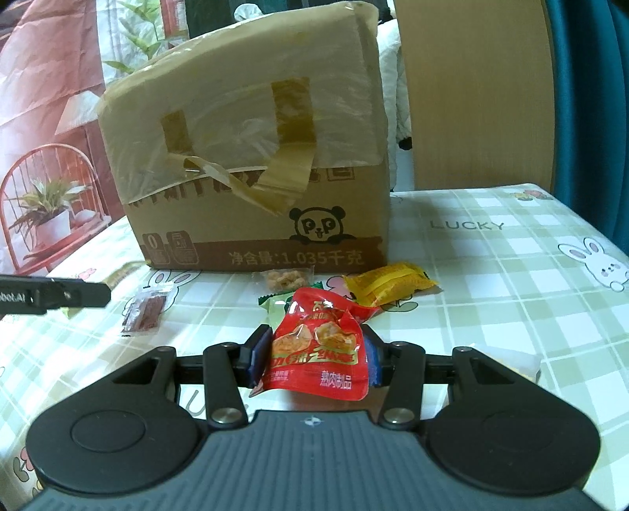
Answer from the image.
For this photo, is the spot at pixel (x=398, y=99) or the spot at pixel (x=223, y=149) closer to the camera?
The spot at pixel (x=223, y=149) is the nearer one.

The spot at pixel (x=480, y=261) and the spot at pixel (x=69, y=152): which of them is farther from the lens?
My answer is the spot at pixel (x=69, y=152).

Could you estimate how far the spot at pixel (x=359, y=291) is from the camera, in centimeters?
23 centimetres, roughly.

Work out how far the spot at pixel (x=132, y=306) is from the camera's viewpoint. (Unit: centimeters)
Somewhere near 27 centimetres.

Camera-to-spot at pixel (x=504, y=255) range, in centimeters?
Somewhere near 24 centimetres.

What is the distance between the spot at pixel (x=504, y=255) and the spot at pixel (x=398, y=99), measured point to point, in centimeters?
The distance is about 60 centimetres.

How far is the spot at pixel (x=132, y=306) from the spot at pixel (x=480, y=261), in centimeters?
My estimate is 36 centimetres.

